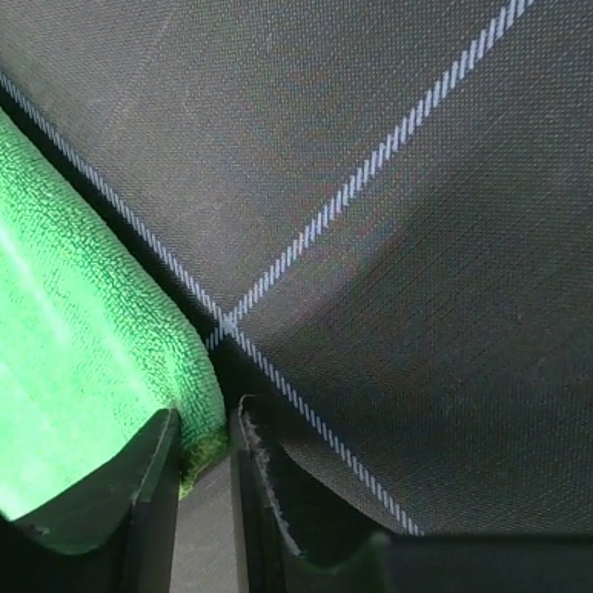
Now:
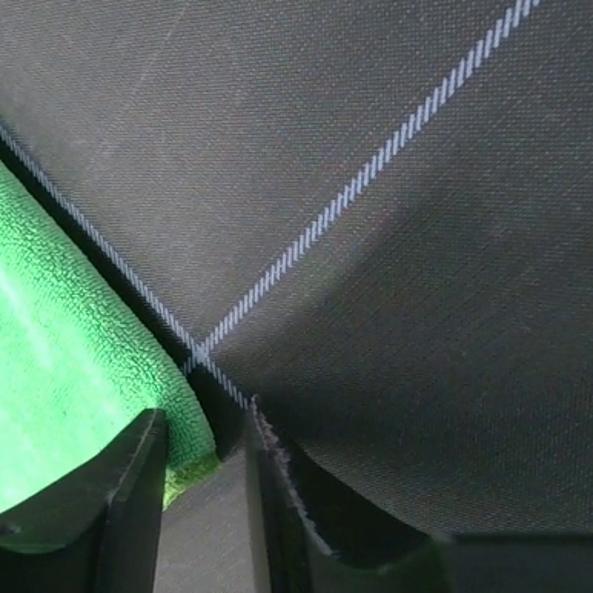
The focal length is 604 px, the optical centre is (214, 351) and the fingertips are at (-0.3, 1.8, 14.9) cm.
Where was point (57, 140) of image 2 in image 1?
[73, 99]
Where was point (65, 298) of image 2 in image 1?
[83, 267]
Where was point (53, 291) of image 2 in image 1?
[71, 259]
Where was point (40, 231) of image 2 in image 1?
[56, 195]
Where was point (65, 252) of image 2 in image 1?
[83, 217]
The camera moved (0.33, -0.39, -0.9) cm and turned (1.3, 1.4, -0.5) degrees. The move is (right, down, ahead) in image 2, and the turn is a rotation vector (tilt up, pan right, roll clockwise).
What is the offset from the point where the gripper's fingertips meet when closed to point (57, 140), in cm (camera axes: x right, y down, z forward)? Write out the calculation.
In image 1: (73, 99)
Lens distortion: small
Without the rotation = (73, 99) rotated by (-1.3, -1.4, 0.5) degrees = (61, 112)
Parallax in y = 112 - 140 = -28 px
Pixels from centre = 112 - 351 = -239 px
Depth = (focal length * move down - pixels from centre * move ahead) / parallax = (604 * (-0.39) - (-239) * (-0.9)) / (-28) = (-235.56 - 215.1) / (-28) = -450.66 / (-28) = 16.1 cm
Right of the camera = (x - centre x) * depth / focal length = (57 - 214) * 16.1 / 604 = -4.2 cm
Down from the camera = (y - centre y) * depth / focal length = (140 - 351) * 16.1 / 604 = -5.6 cm
From the fingertips = (right, down, depth) - fingertips = (-4.2, -5.6, 16.1) - (-0.3, 1.8, 14.9) = (-3.9, -7.4, 1.2) cm
Between the fingers? no
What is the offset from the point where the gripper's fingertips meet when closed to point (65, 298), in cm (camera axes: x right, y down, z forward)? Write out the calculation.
In image 1: (83, 267)
Lens distortion: small
Without the rotation = (83, 267) rotated by (-1.3, -1.4, 0.5) degrees = (69, 279)
Parallax in y = 279 - 298 = -19 px
Pixels from centre = 279 - 351 = -72 px
Depth = (focal length * move down - pixels from centre * move ahead) / parallax = (604 * (-0.39) - (-72) * (-0.9)) / (-19) = (-235.56 - 64.8) / (-19) = -300.36 / (-19) = 15.8 cm
Right of the camera = (x - centre x) * depth / focal length = (65 - 214) * 15.8 / 604 = -3.9 cm
Down from the camera = (y - centre y) * depth / focal length = (298 - 351) * 15.8 / 604 = -1.4 cm
From the fingertips = (right, down, depth) - fingertips = (-3.9, -1.4, 15.8) - (-0.3, 1.8, 14.9) = (-3.6, -3.2, 0.9) cm
Between the fingers? no
